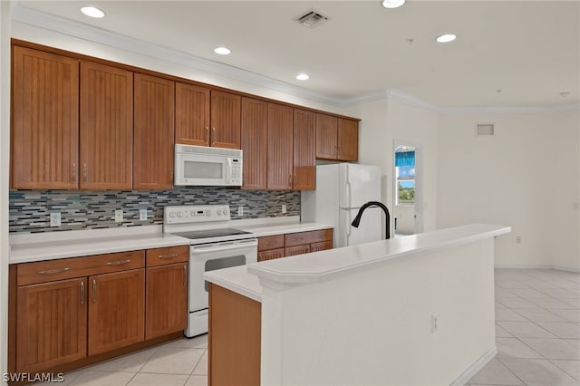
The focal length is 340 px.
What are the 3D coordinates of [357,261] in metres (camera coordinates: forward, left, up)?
(1.40, -0.28, -0.28)

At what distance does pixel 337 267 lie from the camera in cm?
128

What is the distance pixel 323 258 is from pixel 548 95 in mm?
5393

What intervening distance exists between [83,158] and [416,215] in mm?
4734

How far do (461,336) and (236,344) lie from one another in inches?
65.7

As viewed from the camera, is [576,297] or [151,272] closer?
[151,272]

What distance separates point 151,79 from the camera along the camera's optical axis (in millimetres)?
3014

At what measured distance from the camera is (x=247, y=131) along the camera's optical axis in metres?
3.74

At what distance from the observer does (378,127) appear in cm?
481

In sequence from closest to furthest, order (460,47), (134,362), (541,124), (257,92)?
(134,362), (460,47), (257,92), (541,124)

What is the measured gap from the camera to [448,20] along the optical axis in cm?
273

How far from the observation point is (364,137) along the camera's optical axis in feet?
16.4

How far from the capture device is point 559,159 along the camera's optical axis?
5598mm

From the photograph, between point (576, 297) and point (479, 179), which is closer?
point (576, 297)

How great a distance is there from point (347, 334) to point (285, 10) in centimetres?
235

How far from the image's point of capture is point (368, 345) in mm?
1559

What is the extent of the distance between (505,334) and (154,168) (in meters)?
3.59

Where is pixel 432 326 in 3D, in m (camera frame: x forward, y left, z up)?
(2.01, -0.85, -0.80)

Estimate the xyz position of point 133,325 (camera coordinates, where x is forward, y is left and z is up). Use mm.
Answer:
(2646, 1231, -1045)

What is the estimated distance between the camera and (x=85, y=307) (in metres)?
2.42

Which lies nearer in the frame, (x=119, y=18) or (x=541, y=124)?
(x=119, y=18)

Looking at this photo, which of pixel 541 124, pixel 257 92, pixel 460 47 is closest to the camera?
pixel 460 47

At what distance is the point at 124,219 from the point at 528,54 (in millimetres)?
4333
